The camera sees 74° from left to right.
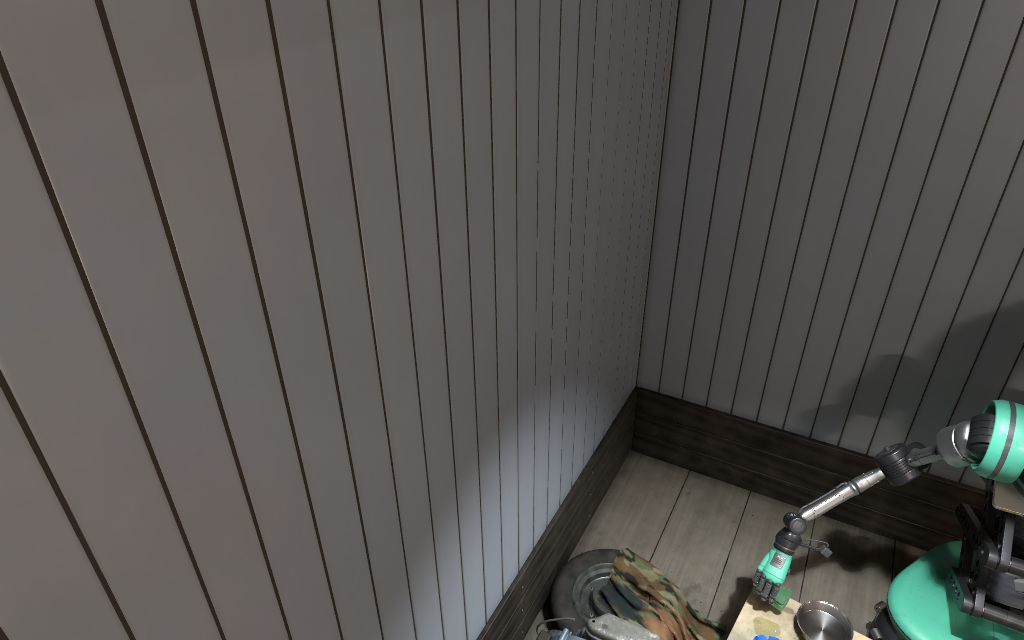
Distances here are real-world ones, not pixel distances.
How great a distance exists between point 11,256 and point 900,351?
2.390m

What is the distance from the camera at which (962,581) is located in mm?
1966

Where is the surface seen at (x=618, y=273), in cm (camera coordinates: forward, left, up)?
(222.5, -34.8, 15.2)

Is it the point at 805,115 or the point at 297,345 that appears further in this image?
the point at 805,115

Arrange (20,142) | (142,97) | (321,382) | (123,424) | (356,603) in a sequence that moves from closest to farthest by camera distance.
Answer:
(20,142) < (142,97) < (123,424) < (321,382) < (356,603)

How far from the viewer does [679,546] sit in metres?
2.555

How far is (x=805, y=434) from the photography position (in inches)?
101.03

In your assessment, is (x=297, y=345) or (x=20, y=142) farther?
(x=297, y=345)

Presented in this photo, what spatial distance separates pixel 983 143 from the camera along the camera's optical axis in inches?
73.56

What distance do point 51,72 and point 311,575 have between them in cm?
82.2

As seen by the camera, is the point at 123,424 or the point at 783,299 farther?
the point at 783,299

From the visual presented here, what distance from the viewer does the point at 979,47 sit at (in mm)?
1774

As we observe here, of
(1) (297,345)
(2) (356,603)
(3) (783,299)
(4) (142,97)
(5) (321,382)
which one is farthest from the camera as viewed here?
(3) (783,299)

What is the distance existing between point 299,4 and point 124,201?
31.4 centimetres

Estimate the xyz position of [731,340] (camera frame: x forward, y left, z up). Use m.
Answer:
(2.528, -0.814, -0.076)

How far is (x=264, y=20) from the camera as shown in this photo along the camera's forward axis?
76.2 cm

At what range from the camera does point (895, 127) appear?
6.399ft

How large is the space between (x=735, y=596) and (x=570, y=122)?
1748 millimetres

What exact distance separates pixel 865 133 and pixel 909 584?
4.534 feet

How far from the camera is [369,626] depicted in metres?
1.325

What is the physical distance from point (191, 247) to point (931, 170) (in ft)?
6.569

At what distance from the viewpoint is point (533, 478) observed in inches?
77.83

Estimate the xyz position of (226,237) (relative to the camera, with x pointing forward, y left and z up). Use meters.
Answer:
(0.790, 0.331, 0.096)
